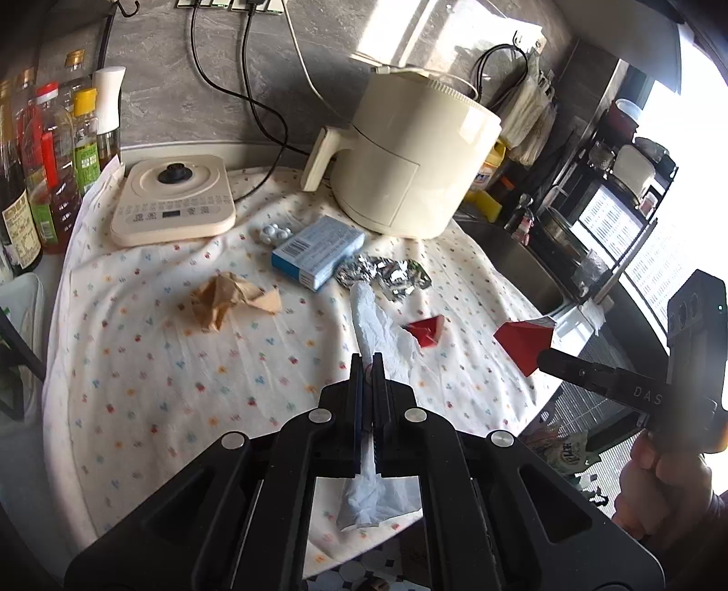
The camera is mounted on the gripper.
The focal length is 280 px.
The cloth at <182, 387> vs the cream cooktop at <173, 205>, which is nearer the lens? the cloth
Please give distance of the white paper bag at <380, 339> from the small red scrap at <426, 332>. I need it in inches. It's about 7 in.
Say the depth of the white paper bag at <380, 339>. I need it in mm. Looks like 139 mm.
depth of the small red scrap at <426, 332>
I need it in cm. Maybe 31 cm.
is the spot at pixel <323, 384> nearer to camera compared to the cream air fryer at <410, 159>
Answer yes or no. Yes.
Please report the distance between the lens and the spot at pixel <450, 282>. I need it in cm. Looks like 43 cm.
